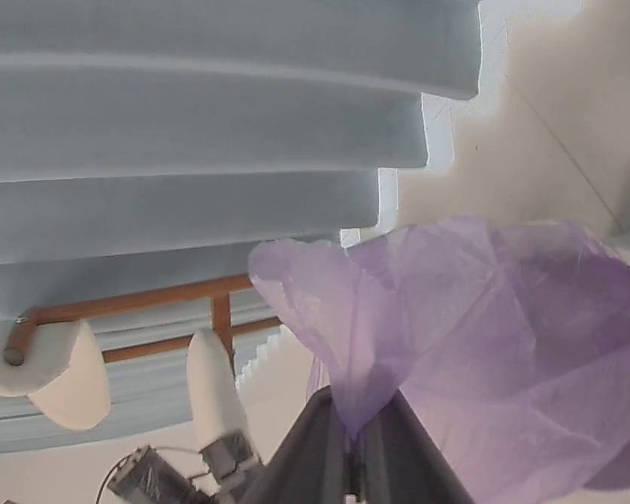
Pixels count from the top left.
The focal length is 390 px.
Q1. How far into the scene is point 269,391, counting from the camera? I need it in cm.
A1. 171.3 cm

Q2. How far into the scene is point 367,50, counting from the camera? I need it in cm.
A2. 42.1 cm

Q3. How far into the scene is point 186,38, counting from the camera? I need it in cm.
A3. 33.0 cm

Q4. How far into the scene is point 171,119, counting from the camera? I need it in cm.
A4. 45.8 cm

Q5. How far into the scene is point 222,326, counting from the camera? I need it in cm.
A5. 66.3 cm

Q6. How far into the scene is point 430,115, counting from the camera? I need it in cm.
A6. 65.6 cm

